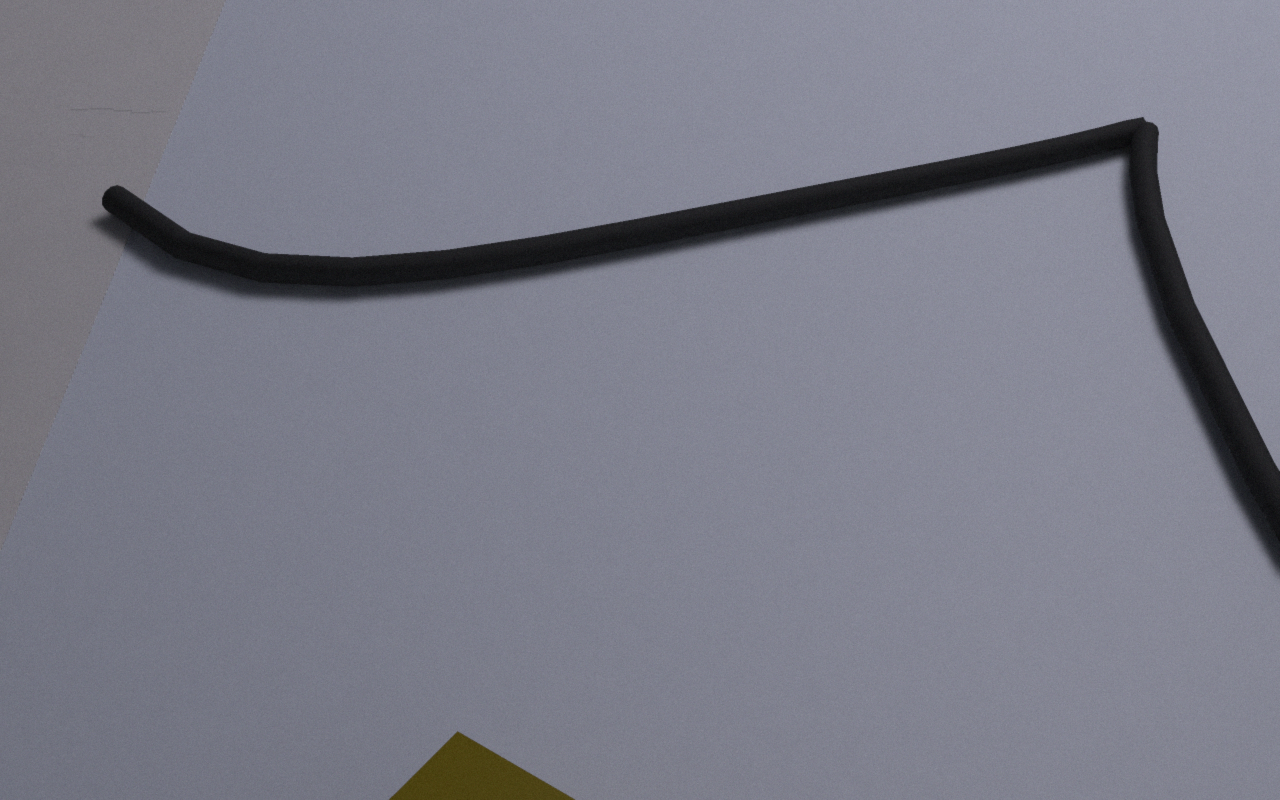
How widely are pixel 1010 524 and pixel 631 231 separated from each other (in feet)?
0.28

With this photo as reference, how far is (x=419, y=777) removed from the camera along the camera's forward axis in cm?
18.9

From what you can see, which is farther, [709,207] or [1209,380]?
[709,207]

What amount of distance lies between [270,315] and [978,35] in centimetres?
17.1

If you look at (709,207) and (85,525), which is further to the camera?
(709,207)

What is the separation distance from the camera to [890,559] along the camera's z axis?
240mm

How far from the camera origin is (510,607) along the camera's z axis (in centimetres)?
23.0

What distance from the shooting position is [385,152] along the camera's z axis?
0.32 m

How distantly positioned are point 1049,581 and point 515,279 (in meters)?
0.10

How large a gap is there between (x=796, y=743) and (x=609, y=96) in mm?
166

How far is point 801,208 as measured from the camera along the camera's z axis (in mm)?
305

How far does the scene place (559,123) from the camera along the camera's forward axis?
332mm

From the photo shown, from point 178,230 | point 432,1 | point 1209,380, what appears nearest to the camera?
point 1209,380

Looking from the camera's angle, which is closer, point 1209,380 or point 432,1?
point 1209,380

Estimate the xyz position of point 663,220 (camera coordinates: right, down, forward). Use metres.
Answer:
(0.004, -0.031, 0.297)

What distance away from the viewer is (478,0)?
0.37 m

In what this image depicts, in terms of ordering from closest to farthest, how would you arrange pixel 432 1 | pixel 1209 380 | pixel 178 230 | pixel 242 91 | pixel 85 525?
pixel 85 525 → pixel 1209 380 → pixel 178 230 → pixel 242 91 → pixel 432 1

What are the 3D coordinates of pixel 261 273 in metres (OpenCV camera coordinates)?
(-0.062, -0.021, 0.283)

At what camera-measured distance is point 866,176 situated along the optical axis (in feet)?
1.02

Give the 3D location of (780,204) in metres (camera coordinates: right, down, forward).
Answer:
(0.025, -0.035, 0.303)

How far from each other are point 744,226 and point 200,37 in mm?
128

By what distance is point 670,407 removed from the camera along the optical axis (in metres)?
0.26

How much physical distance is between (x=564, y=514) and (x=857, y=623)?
0.147 ft
